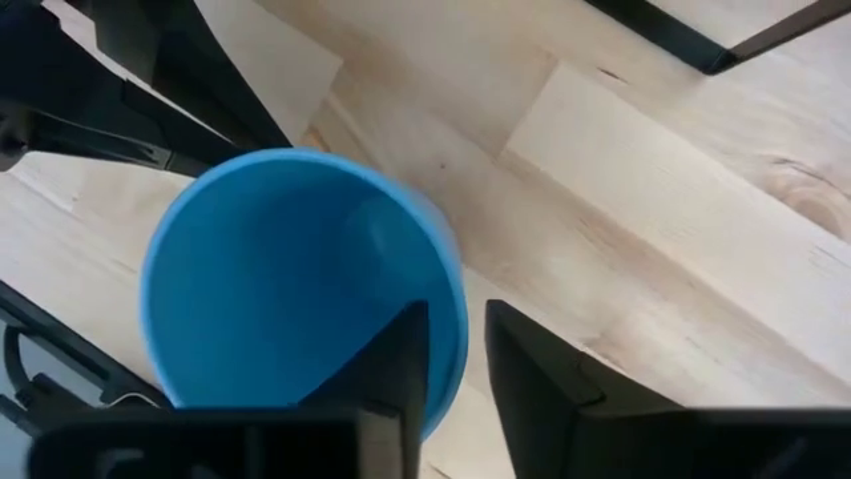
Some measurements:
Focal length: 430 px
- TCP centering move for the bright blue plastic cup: left: 5.2 cm; up: 0.4 cm
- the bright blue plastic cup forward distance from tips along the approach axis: 4.1 cm
